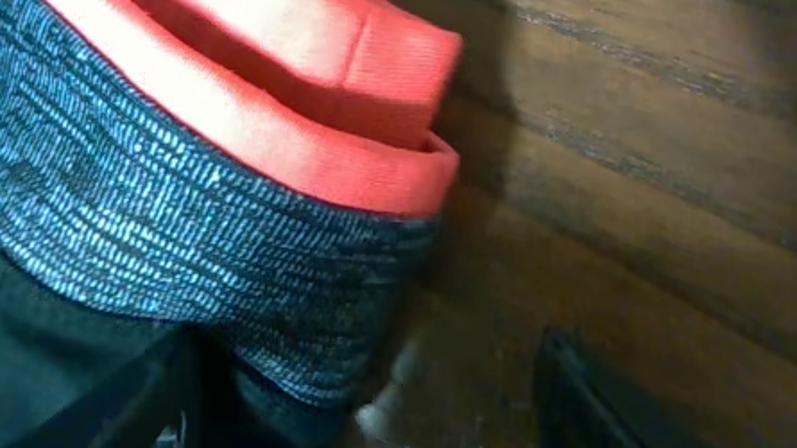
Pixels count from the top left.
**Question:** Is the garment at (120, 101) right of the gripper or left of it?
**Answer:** left

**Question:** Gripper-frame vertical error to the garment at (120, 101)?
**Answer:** up 4.2 cm

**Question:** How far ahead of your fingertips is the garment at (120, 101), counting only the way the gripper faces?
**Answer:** 1.6 cm

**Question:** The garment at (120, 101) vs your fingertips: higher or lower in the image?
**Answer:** higher

